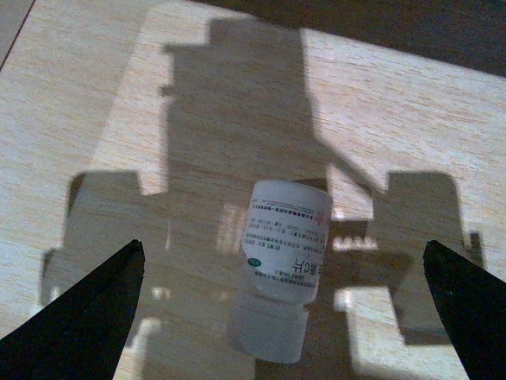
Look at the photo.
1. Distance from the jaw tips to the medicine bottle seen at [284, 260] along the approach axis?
The medicine bottle seen at [284, 260] is 0.7 centimeters ahead.
